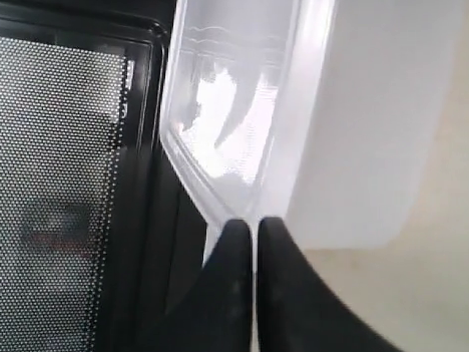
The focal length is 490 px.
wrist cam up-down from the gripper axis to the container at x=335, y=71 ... Up 33 millimetres.
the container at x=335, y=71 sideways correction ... Right 26 millimetres.
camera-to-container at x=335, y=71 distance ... 151 millimetres.
